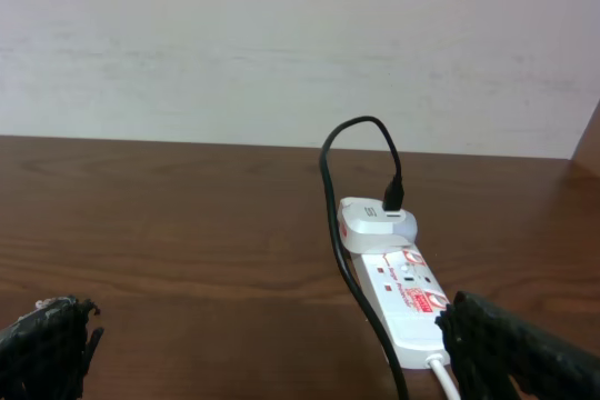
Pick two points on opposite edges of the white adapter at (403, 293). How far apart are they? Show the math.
Real size ≈ 15.1 cm
Endpoints: (366, 199), (431, 361)
Size in pixels = √((431 − 366)² + (361 − 199)²) = 175 px
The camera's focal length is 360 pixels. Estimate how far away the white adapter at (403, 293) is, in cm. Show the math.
Distance = focal length × real size ÷ size in pixels = 360 × 15.1 ÷ 175 = 31.1 cm
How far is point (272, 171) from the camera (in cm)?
52.8
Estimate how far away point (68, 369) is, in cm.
8.6
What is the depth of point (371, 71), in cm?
55.9
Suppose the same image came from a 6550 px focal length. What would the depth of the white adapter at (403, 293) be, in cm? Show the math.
Distance = focal length × real size ÷ size in pixels = 6550 × 15.1 ÷ 175 = 565.2 cm
